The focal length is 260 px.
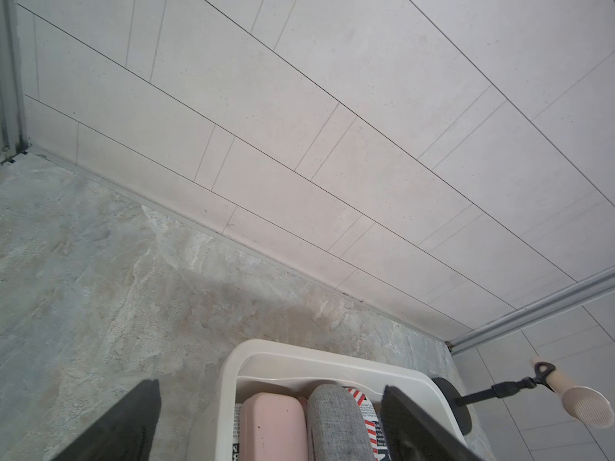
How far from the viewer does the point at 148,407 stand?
0.072 m

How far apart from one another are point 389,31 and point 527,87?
221 millimetres

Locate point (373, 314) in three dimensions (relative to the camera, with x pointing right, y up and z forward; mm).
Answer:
(165, -204, 685)

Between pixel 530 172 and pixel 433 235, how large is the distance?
0.179m

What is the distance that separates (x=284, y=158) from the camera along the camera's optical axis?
46.7cm

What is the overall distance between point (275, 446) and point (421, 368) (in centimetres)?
54.8

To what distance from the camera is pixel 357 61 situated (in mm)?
388

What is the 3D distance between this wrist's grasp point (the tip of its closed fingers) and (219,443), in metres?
0.131

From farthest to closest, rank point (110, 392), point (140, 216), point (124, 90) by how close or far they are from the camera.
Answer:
point (140, 216)
point (124, 90)
point (110, 392)

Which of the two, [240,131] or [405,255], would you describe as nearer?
[240,131]

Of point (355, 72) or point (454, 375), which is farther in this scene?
point (454, 375)

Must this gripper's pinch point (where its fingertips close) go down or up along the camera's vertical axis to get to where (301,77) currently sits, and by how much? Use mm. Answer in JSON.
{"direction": "up", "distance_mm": 265}

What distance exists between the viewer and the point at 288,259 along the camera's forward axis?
2.000 feet

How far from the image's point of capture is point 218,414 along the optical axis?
0.187 meters

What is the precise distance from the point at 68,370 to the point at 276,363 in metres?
0.245

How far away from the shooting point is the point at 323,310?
579 mm

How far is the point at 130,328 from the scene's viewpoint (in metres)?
0.323

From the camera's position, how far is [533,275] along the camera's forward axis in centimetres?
67.2

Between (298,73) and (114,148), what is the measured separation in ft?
1.129

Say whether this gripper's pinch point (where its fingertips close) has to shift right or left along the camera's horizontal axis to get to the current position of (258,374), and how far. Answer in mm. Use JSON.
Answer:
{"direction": "left", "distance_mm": 38}

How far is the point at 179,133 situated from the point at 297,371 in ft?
1.302

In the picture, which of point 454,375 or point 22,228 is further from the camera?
point 454,375

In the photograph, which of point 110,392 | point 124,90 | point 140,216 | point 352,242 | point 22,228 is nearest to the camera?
point 110,392

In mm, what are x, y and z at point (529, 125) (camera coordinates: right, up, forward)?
(340, 153, 461)

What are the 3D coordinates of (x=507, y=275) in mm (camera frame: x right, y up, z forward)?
(462, -100, 669)

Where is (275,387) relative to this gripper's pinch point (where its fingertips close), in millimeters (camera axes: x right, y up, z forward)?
(-24, -106, 179)

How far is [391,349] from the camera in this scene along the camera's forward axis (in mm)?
642
